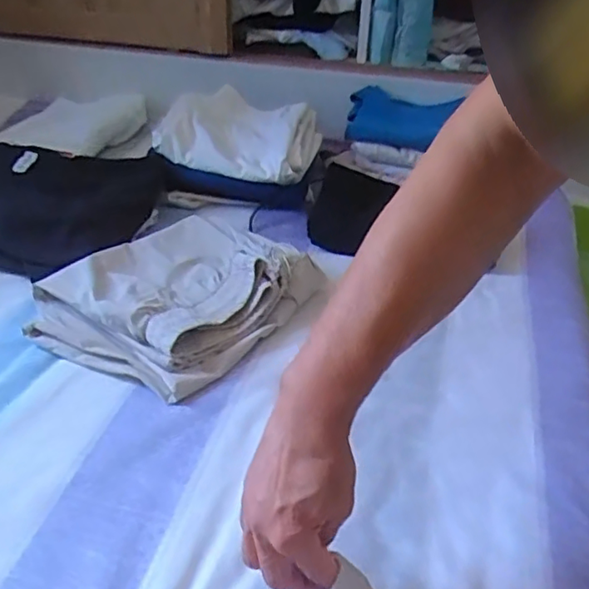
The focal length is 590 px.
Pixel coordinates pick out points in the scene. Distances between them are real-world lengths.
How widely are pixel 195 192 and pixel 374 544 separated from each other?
0.596 m

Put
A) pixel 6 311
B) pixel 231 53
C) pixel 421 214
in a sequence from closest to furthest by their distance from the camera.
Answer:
pixel 421 214 → pixel 6 311 → pixel 231 53

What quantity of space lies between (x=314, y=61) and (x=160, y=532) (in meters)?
0.874

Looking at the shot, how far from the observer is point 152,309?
64.2 centimetres

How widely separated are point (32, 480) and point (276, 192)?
1.731ft

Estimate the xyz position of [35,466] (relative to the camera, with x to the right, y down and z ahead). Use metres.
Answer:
(-0.236, 0.157, 0.537)

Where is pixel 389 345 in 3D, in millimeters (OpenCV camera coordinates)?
(59, 32, 365)

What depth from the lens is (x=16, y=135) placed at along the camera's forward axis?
3.319ft

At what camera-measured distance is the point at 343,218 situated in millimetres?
899

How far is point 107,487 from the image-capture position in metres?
0.518

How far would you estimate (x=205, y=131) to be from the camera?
36.46 inches

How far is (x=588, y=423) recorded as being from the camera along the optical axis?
23.13 inches

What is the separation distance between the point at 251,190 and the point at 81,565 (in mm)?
573

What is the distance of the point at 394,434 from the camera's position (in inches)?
22.41

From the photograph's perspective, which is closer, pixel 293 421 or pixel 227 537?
pixel 293 421

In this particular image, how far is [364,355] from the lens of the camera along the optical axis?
1.187 ft

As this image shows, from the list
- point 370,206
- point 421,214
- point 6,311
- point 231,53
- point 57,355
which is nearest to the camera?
point 421,214

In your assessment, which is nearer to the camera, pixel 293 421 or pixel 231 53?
pixel 293 421

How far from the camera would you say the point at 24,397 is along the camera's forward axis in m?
0.599

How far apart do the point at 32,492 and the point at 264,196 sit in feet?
1.738

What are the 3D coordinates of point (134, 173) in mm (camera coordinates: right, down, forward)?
(-236, -179, 868)

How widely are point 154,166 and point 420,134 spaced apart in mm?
434

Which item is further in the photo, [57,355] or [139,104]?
[139,104]
